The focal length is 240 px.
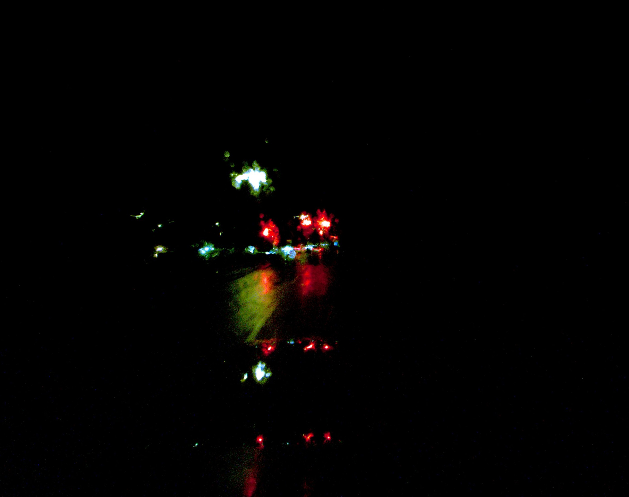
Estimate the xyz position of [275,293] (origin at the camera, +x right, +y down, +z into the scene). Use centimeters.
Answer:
(-139, 148, 754)

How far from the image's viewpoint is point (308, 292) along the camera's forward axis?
7.92 metres

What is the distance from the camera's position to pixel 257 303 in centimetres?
639

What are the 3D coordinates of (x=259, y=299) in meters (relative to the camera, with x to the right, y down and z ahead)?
(-1.73, 1.50, 6.80)

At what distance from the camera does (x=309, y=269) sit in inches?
620

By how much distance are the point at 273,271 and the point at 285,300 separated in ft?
25.7

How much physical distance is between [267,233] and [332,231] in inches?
625

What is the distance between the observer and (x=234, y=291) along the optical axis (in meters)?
8.18

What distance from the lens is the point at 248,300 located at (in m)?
6.77

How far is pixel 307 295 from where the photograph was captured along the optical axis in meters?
7.49

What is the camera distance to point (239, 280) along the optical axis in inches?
414

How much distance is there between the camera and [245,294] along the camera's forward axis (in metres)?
7.59

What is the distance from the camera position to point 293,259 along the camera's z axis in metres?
56.2

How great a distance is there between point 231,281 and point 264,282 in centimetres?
164

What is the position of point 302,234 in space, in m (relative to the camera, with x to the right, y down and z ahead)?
(-4.01, -2.95, 56.38)

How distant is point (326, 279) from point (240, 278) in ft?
13.7

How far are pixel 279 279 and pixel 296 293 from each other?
3705mm
